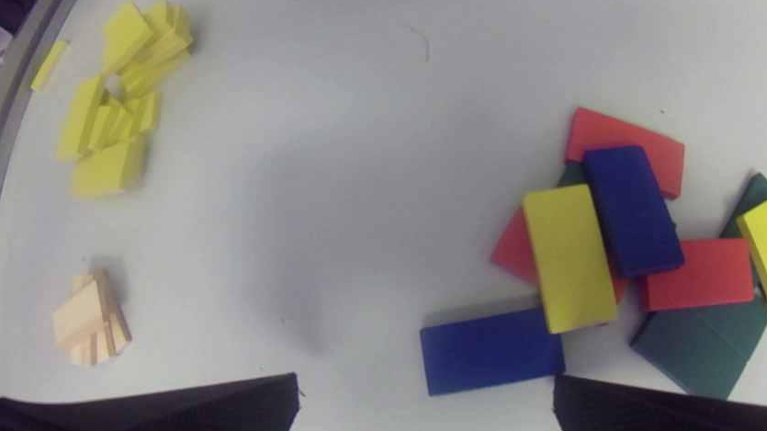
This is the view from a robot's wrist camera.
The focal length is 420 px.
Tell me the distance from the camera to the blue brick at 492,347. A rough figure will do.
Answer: 5 in
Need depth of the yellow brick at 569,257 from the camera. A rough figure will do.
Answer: 5 in
